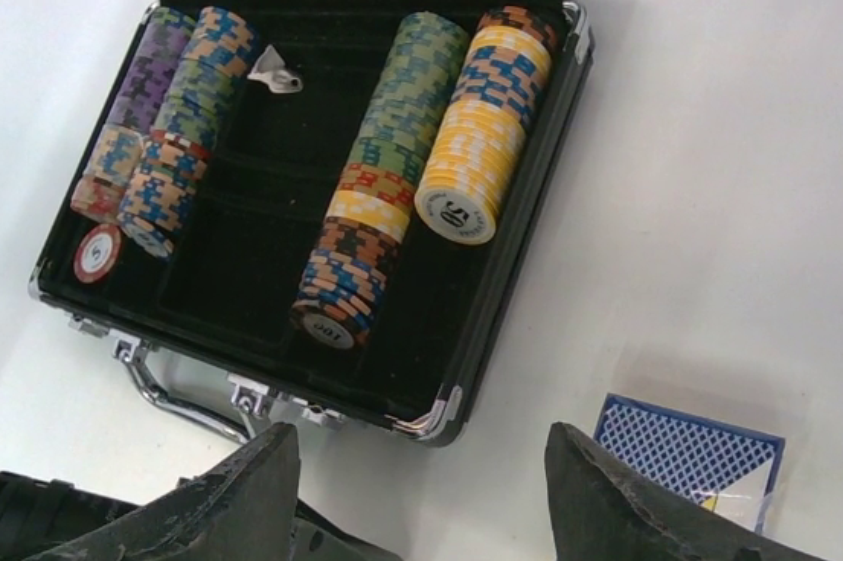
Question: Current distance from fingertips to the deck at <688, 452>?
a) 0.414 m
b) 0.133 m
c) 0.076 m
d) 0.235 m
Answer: b) 0.133 m

